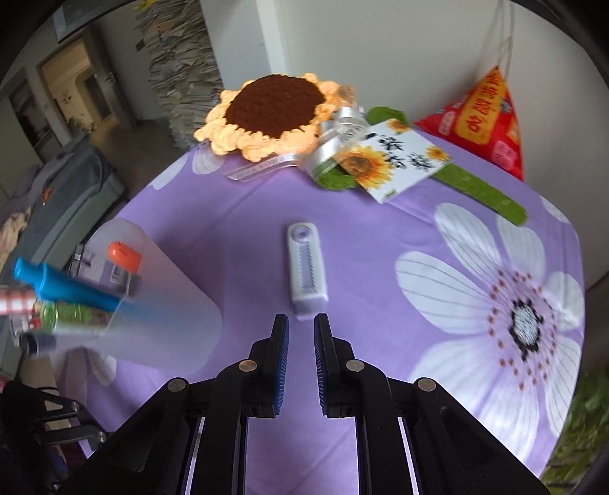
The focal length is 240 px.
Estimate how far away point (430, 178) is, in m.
0.218
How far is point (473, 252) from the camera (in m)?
0.168
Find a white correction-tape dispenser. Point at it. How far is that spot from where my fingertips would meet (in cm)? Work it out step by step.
Where the fingertips would meet: at (304, 324), depth ≈ 12.9 cm
White correction-tape dispenser: at (306, 263), depth ≈ 16.8 cm
Ahead = object depth - fingertip depth = 16.8 - 12.9 = 3.9 cm
Right of the fingertips ≈ 0.2 cm
Down from the fingertips ≈ -3.4 cm
Distance = √(ahead² + right² + down²) = √(3.9² + 0.2² + (-3.4)²) = 5.2 cm
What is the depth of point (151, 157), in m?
1.452
